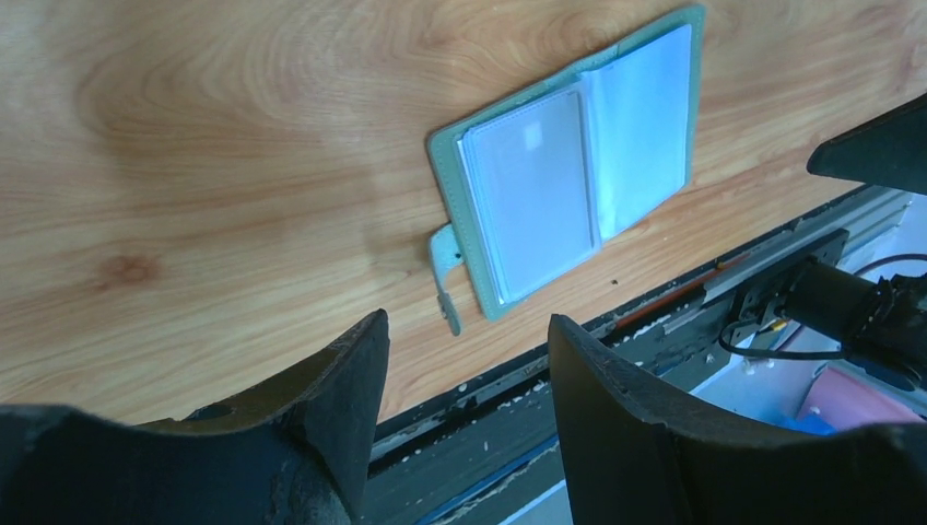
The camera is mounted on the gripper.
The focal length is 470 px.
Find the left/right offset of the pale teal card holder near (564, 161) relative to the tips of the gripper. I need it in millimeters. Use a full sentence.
The lateral move that lines the hand up with the pale teal card holder near (564, 161) is 43 mm right.
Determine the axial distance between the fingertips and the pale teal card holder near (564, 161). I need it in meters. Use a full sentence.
The approach-axis offset between the TCP and the pale teal card holder near (564, 161) is 0.094 m.
